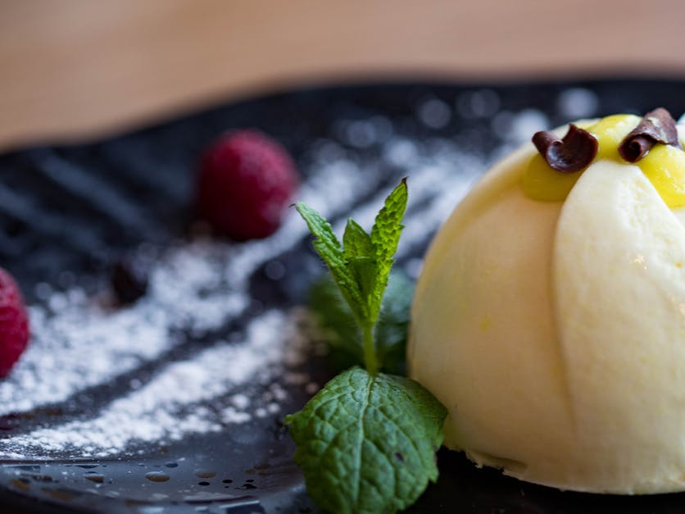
1. The green herb garnish at column 365, row 404 — real length? Round it.
4 cm
2. Which is further into the scene, the dark chocolate shaving at column 566, row 148 or the raspberry at column 245, row 184?
the raspberry
3. Give your best guess for how wide the raspberry at column 245, row 184 is. Round it.
2 cm
